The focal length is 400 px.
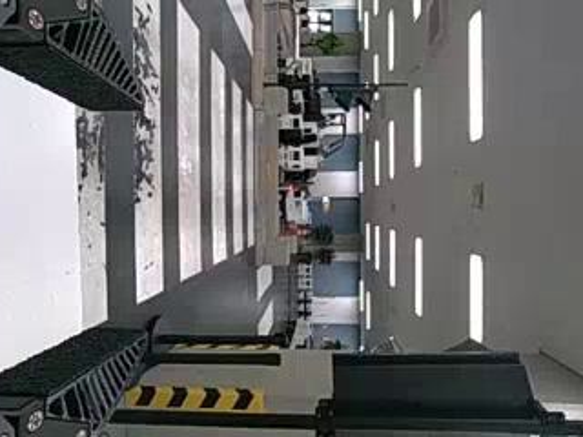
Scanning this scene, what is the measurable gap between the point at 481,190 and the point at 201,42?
3.059 metres

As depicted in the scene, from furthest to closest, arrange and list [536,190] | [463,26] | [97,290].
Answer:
[463,26] → [536,190] → [97,290]

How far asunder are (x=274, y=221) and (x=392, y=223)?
273.4 centimetres

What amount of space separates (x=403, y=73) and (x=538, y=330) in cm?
567.4

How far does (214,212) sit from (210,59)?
154.4 centimetres

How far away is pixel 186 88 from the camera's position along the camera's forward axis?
3305 mm

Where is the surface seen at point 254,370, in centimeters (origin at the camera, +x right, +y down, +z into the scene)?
(-24.1, 98.2, 255.2)

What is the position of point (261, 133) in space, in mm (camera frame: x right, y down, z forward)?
(-522, -1474, 6871)

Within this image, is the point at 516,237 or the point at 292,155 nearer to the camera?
the point at 516,237

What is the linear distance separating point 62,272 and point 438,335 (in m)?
5.525

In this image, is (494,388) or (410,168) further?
(410,168)

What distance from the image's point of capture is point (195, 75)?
138.68 inches

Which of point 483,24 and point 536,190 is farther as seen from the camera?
point 483,24

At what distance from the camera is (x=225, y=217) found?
4.547m

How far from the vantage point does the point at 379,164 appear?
10.264m

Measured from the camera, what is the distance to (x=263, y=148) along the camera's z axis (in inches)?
275.04

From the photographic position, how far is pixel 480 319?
3924 millimetres

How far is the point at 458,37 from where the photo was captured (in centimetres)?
452.0

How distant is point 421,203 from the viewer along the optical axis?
621.8 centimetres

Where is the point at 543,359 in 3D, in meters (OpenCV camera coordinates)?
(1.733, 0.971, 2.703)

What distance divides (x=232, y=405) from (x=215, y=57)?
3.411m

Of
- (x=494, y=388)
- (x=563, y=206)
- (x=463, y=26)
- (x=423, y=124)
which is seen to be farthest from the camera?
(x=423, y=124)

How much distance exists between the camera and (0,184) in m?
0.471
